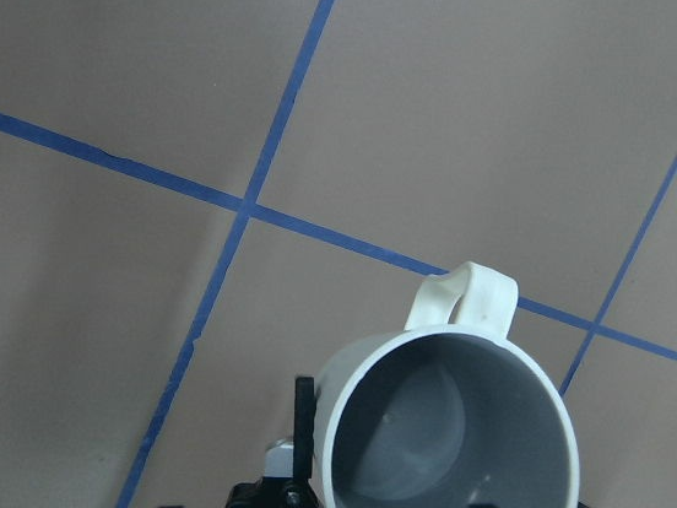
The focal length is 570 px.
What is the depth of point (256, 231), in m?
0.40
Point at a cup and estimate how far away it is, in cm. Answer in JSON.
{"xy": [438, 415], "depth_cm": 22.3}
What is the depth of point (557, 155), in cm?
48.7
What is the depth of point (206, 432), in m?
0.43
